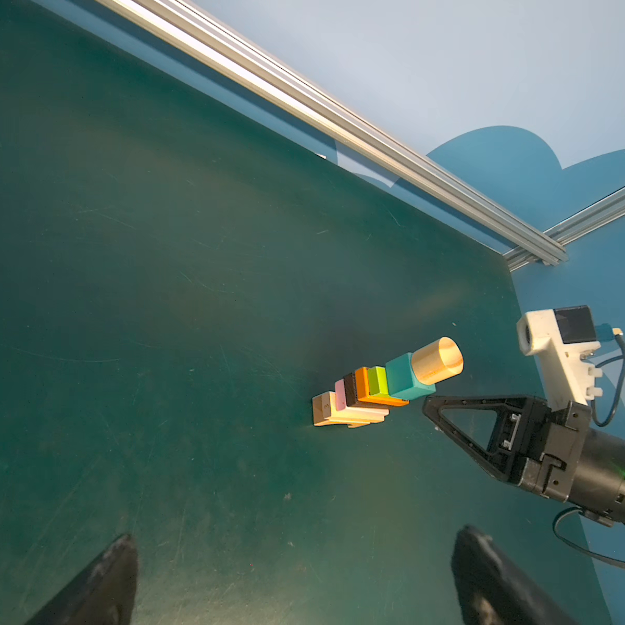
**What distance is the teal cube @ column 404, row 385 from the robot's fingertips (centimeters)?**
Roughly 23.2 centimeters

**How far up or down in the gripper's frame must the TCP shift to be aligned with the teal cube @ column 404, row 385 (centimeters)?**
Down: 8.0 centimeters

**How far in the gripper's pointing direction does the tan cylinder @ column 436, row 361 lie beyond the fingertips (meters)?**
Roughly 0.181 meters

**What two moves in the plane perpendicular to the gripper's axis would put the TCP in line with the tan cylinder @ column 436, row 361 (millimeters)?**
Right: 115 millimeters, down: 50 millimeters

